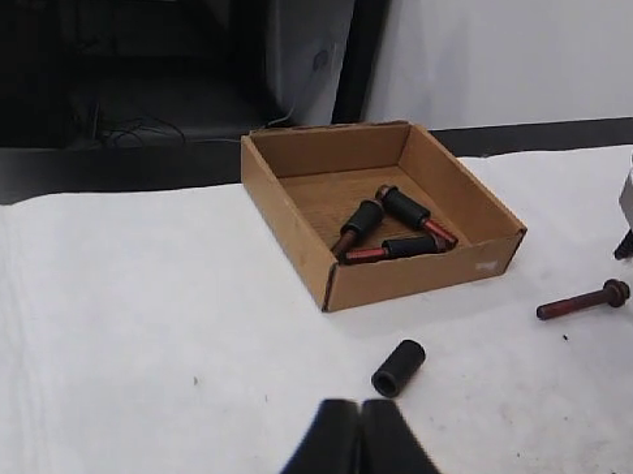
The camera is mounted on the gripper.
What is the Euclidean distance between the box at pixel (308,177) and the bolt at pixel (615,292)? Approximately 245 millimetres
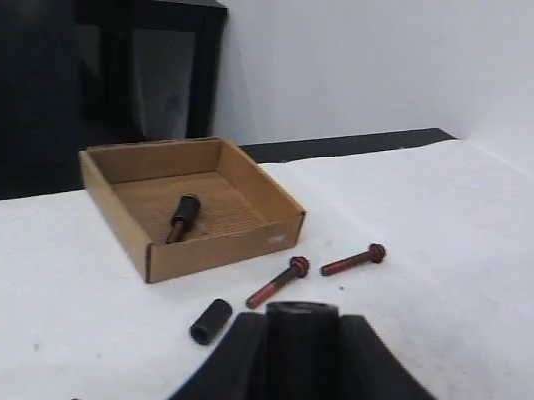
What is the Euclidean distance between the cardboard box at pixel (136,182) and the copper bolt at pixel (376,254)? Approximately 251 millimetres
